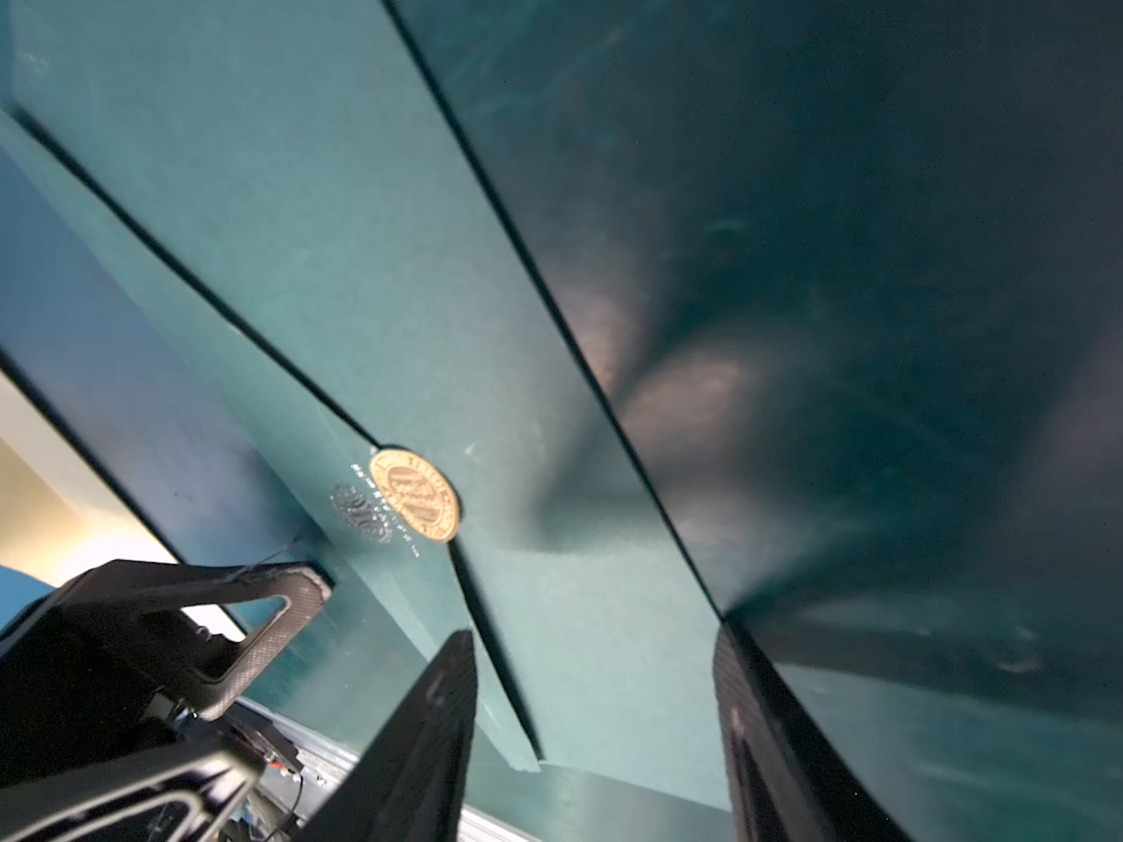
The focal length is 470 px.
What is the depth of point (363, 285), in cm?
8.5
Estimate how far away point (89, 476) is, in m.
0.221
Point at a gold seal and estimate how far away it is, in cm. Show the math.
Position in the image: (416, 489)
Endpoints: (379, 451), (456, 532)
Apparent size = sqrt((456 - 379)^2 + (532 - 451)^2) = 112 px
True size: about 2.5 cm
Depth = focal length * true size / apparent size = 470 * 2.5 / 112 = 10.5 cm
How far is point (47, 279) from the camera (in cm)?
13.6
